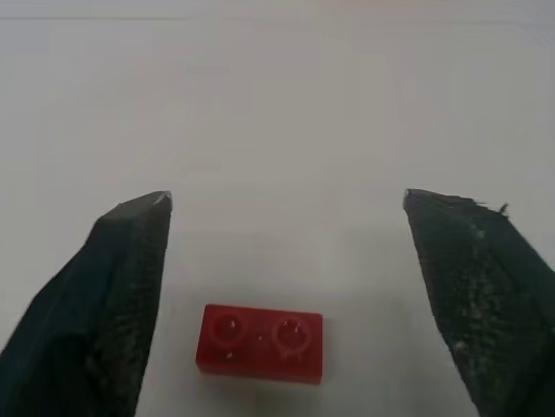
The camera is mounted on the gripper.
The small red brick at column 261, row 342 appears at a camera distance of 11.1cm.
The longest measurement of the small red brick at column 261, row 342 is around 3.3cm.
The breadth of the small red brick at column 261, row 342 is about 1.8cm.
